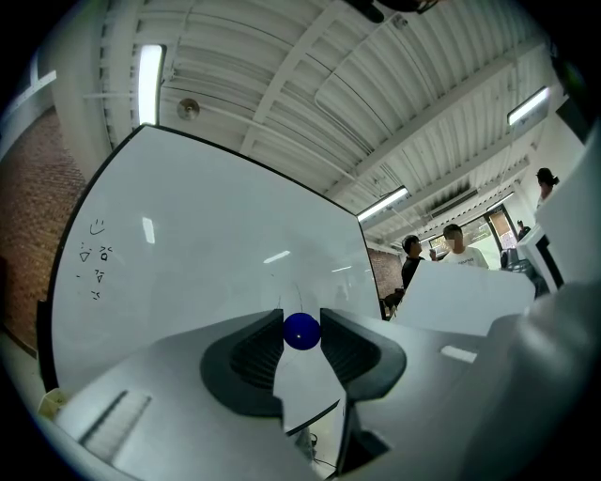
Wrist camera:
What's the range from the camera to the magnet at column 301, row 331? (Unit: centimetres) Reply in plain English.
The camera is separated from the magnet at column 301, row 331 by 8.8 centimeters.
What's the range from the camera to the spot at column 242, row 144? (Unit: centimetres) Reply in plain English.
The camera is separated from the spot at column 242, row 144 by 134.5 centimeters.
What's the range from the camera to the spot at column 301, row 259? (Unit: centimetres) Reply in plain English.
The camera is separated from the spot at column 301, row 259 by 45.2 centimeters.
What's the range from the camera to the spot at column 283, row 172? (Unit: centimetres) Reply in plain English.
The camera is separated from the spot at column 283, row 172 by 191.7 centimeters.
What's the range from the camera to the spot at column 330, row 132? (Unit: centimetres) Reply in plain English.
The camera is separated from the spot at column 330, row 132 by 139.4 centimeters.
What's the range from the camera to the spot at column 313, row 249? (Unit: centimetres) Reply in plain English.
The camera is separated from the spot at column 313, row 249 by 50.8 centimeters.
Depth-wise, which is further back, the spot at column 283, row 126 or the spot at column 348, row 270? Reply in plain English.
As for the spot at column 283, row 126 and the spot at column 348, row 270, the farther away is the spot at column 283, row 126.
